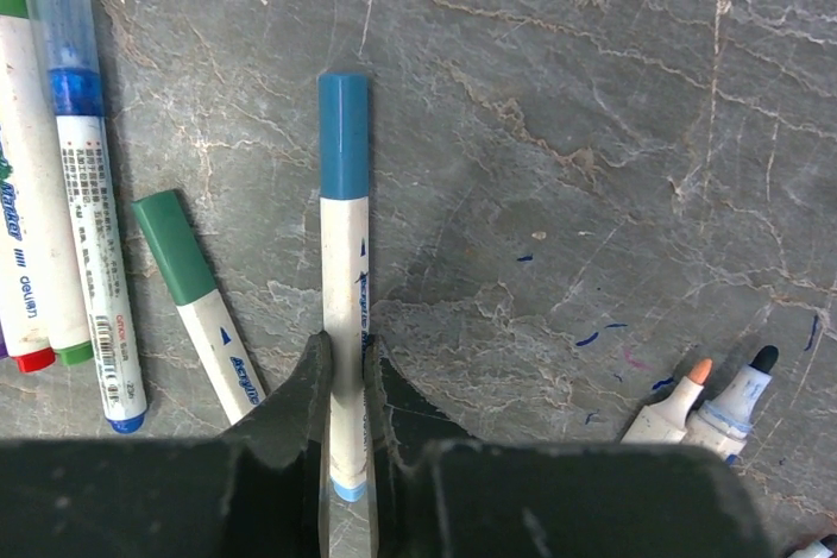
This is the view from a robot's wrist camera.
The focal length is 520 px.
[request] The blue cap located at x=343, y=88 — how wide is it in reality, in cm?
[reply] 1.2 centimeters
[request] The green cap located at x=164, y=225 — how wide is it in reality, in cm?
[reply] 1.2 centimeters
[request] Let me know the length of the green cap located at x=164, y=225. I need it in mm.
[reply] 30 millimeters
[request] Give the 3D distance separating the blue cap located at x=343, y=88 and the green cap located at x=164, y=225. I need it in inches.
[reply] 2.3 inches
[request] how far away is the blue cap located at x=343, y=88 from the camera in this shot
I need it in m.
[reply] 0.122 meters
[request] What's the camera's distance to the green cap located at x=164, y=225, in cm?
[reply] 13.8 centimeters
